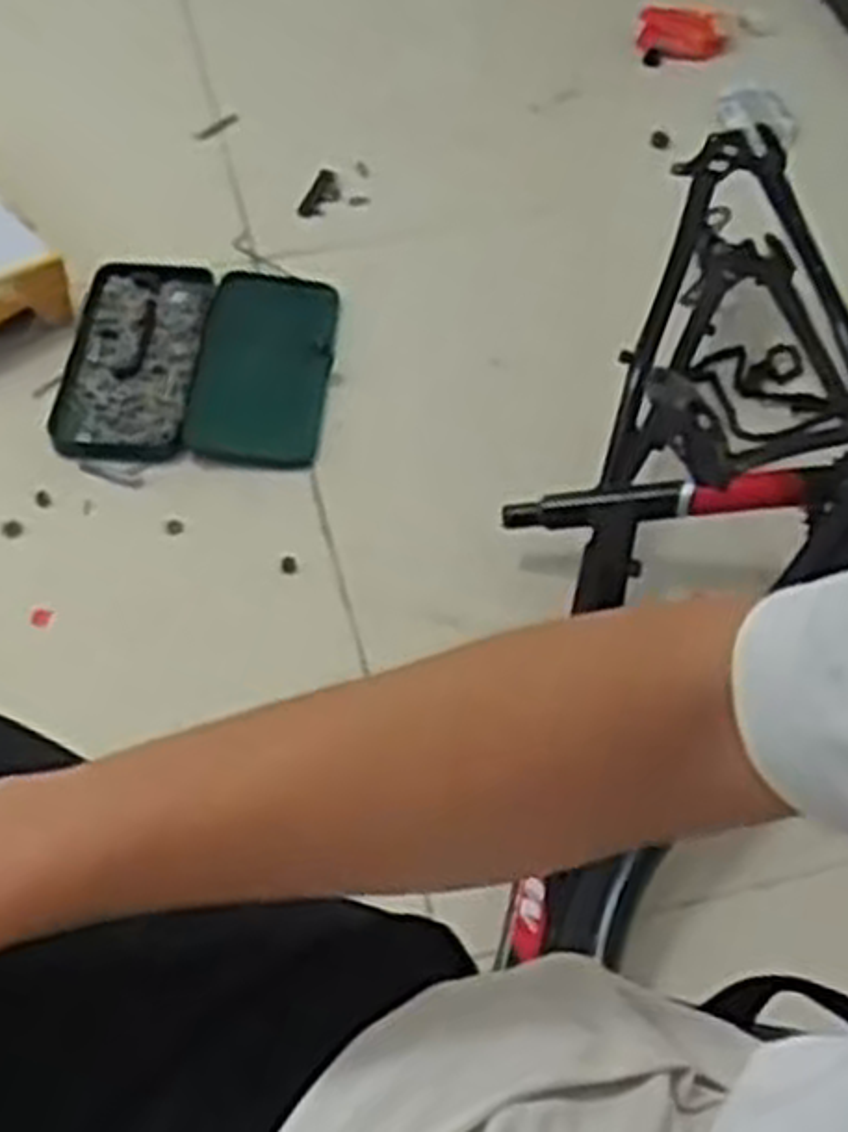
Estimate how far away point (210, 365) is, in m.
1.43
